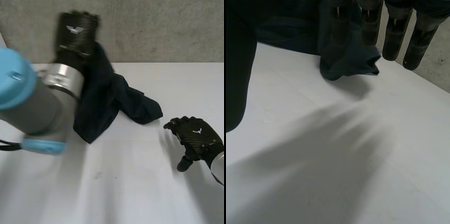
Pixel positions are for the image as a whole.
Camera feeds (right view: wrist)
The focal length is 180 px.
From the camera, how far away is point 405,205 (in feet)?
0.551

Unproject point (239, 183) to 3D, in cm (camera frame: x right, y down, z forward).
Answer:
(-7.2, 5.2, 13.2)

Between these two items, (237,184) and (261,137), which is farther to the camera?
(261,137)

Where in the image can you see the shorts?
[345,56]

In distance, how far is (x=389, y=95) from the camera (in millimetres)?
349

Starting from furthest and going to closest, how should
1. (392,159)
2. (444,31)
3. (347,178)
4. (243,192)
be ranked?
(444,31) > (392,159) > (347,178) > (243,192)

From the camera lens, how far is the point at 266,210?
0.126 m

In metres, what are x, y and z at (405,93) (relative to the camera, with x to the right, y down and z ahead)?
(0.151, -0.042, 0.417)

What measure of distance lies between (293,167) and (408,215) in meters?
0.108

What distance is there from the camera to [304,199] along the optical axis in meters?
0.140

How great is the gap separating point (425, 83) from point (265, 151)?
58.2 centimetres

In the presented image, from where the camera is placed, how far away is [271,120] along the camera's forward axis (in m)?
0.188

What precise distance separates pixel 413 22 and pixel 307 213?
0.687 metres

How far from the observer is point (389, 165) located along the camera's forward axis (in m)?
0.199

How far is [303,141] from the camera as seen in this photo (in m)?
0.181

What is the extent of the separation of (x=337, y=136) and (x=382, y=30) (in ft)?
2.024

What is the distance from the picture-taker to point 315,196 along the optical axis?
0.144 metres

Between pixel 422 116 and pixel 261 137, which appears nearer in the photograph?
pixel 261 137
